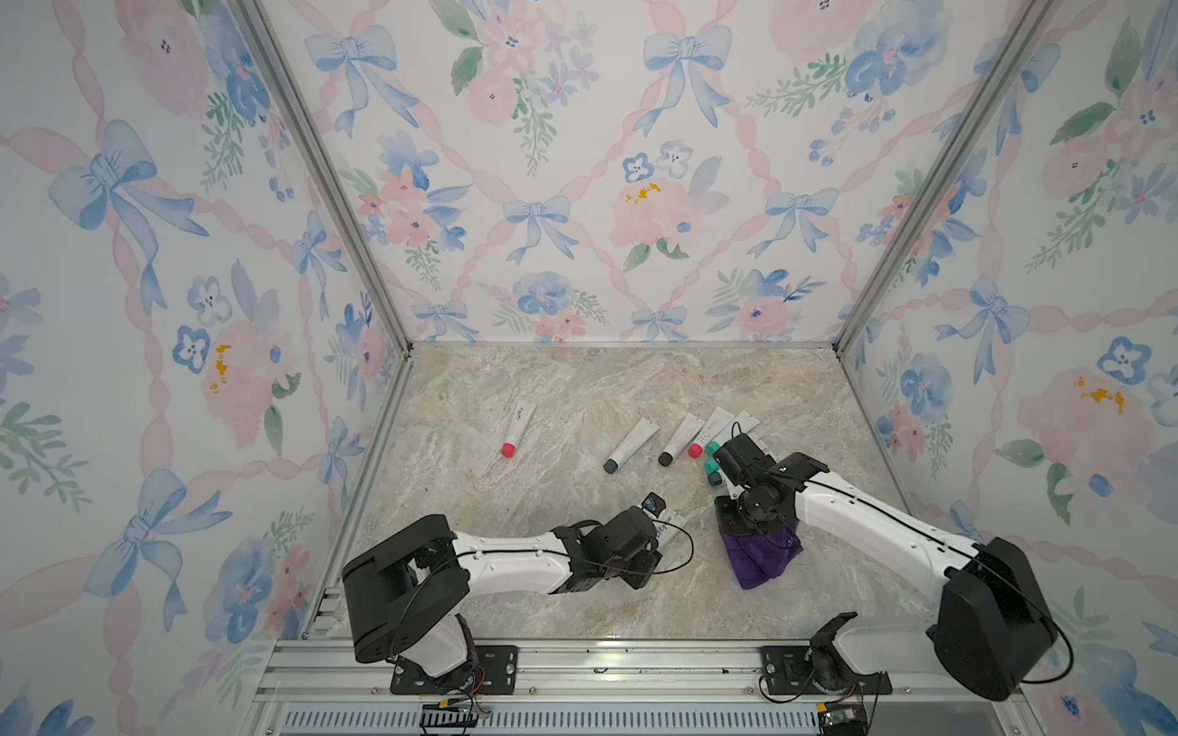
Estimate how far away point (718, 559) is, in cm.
87.9
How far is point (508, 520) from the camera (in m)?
0.924
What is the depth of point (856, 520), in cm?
52.2
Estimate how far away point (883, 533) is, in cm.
49.7
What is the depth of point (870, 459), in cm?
102.0
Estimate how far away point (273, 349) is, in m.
0.762
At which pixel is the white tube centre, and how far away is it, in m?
(645, 429), 1.062 m
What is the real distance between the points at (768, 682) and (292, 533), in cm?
85.4
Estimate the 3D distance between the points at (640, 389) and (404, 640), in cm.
79.6
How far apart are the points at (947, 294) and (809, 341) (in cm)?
38.5
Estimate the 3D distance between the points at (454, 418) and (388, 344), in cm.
31.3
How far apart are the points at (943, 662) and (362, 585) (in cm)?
59.6
